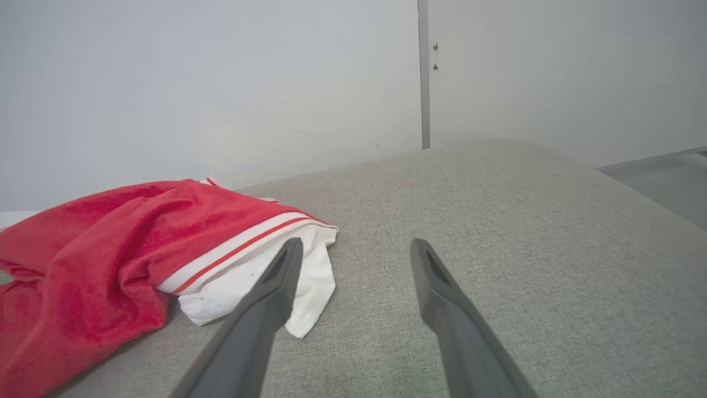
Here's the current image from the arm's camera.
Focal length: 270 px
The range from the camera to the pale wall at column 220, row 83 is 472 mm.
Relative to the camera, the point at column 432, row 353 sits at a depth of 167 mm.
Relative to the camera, the point at column 133, row 19 sits at a depth of 401 mm.
In this image, the depth of the point at column 168, row 362 is roughly 182 mm.
